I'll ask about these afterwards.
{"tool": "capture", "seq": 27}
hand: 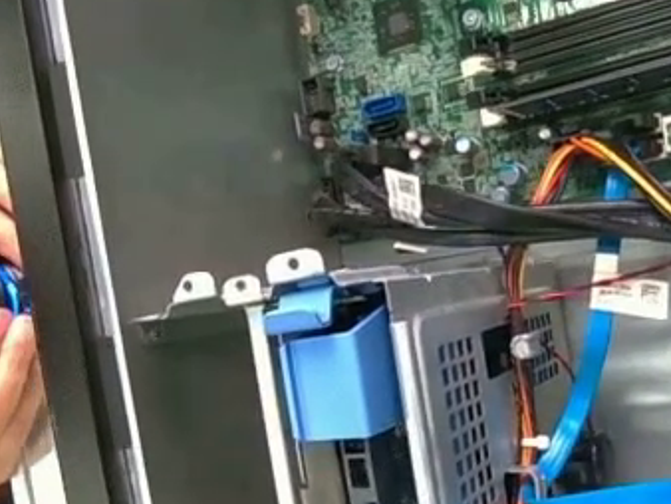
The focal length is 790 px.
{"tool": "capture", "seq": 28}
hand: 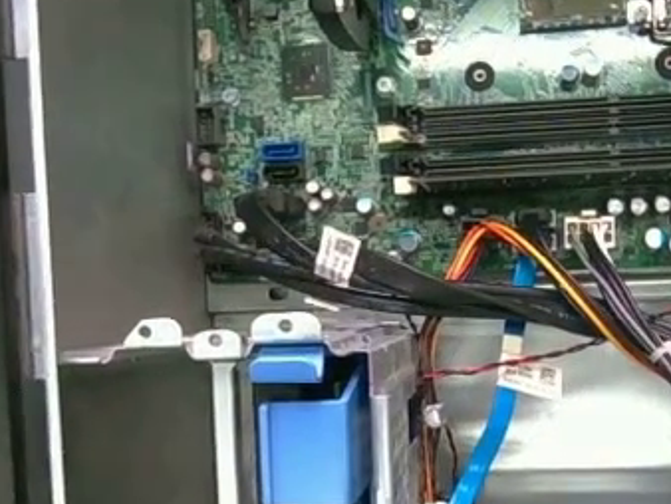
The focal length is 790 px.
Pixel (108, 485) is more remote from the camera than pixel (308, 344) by 2.4 inches.
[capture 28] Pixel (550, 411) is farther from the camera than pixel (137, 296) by 2.0 inches.
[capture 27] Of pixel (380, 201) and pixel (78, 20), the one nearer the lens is pixel (78, 20).
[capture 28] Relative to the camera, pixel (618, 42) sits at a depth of 12.3 inches.
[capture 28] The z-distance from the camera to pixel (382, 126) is 12.3 inches.
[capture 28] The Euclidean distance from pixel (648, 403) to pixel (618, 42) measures 5.9 inches.
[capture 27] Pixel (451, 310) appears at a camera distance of 8.9 inches.
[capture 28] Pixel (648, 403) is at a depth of 12.6 inches.
